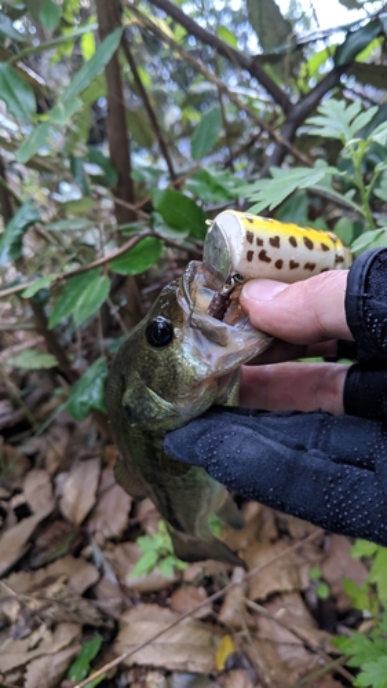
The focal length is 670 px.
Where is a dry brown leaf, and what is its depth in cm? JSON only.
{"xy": [171, 643], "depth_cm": 58.2}
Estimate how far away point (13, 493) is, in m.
0.742
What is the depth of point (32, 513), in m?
0.715
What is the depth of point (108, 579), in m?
0.655
